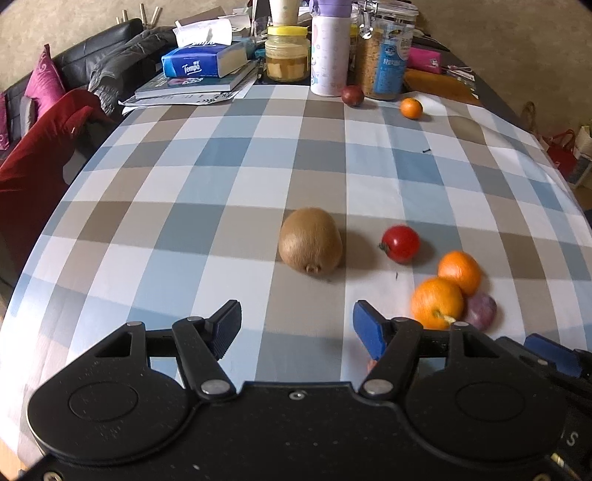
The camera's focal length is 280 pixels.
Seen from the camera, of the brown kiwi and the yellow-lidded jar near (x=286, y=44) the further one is the yellow-lidded jar.
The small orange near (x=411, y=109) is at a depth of 380 millimetres.
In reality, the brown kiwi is 49 millimetres wide.
